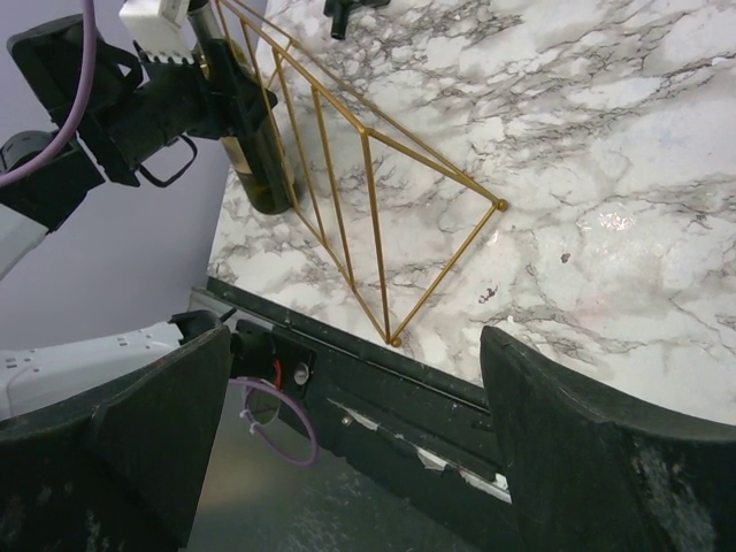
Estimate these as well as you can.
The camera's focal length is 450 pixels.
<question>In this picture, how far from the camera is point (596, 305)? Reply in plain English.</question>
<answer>The range from the camera to point (596, 305) is 383 mm.</answer>
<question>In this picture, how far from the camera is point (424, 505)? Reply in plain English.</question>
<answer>The range from the camera to point (424, 505) is 469 mm.</answer>
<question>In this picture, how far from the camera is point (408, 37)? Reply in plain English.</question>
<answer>The range from the camera to point (408, 37) is 574 mm.</answer>
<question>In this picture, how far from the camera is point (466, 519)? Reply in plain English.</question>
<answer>The range from the camera to point (466, 519) is 435 mm.</answer>
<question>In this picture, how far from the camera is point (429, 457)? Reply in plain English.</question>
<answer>The range from the camera to point (429, 457) is 473 mm.</answer>
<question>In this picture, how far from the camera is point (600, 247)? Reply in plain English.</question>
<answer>The range from the camera to point (600, 247) is 386 mm.</answer>
